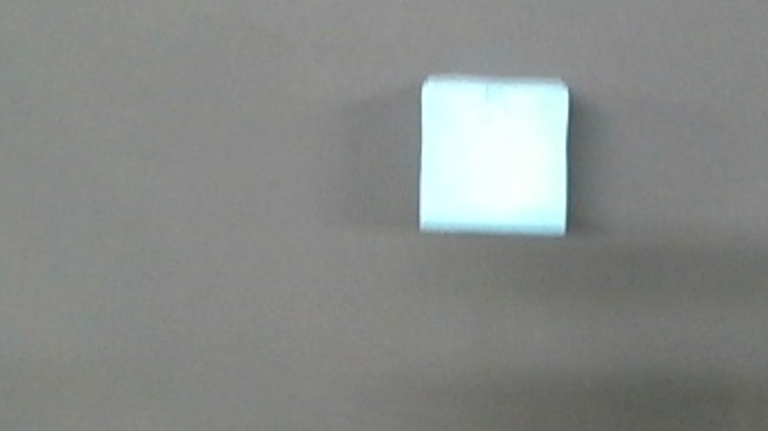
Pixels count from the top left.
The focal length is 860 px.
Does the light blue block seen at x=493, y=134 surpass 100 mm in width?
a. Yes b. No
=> b
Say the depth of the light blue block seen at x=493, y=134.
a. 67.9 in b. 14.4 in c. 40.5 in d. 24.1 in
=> b
